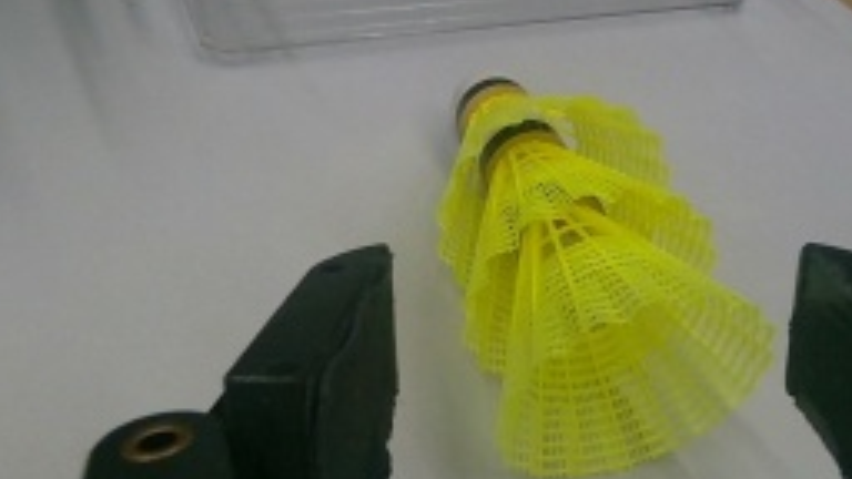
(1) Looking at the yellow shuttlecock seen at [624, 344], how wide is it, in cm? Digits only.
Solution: 6.1
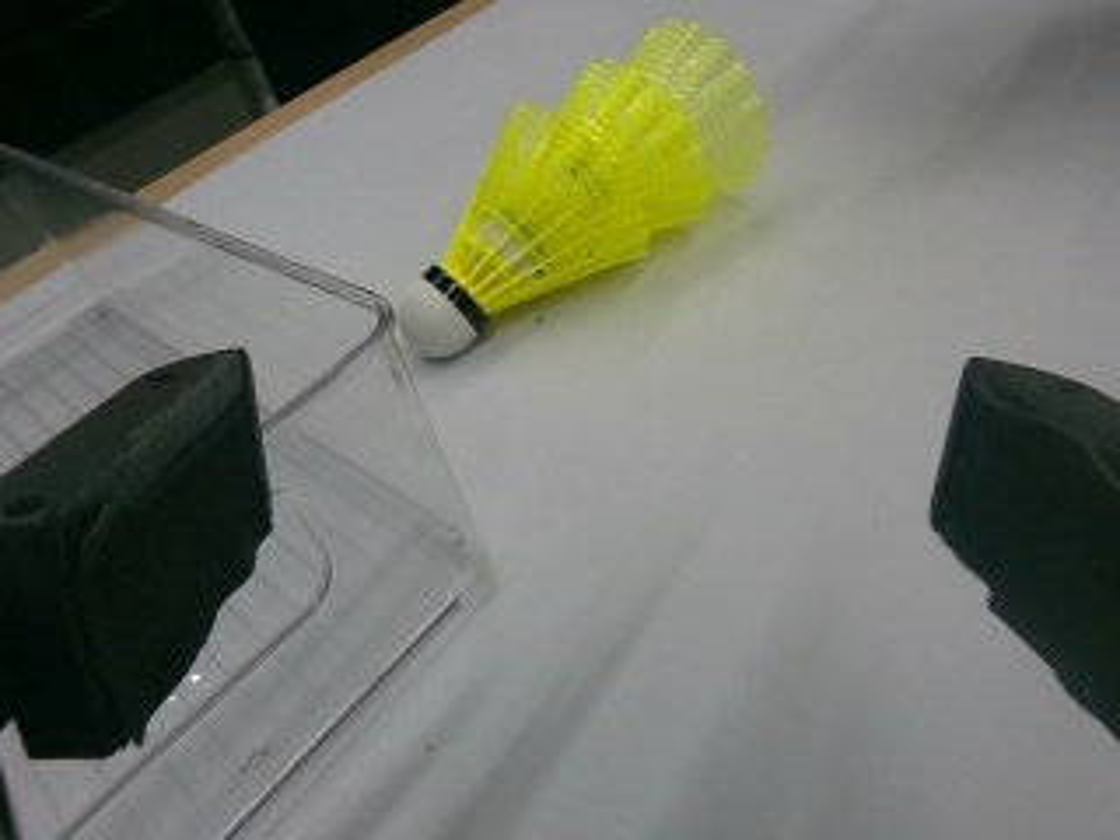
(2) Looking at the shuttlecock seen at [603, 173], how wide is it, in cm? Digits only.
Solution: 6.0
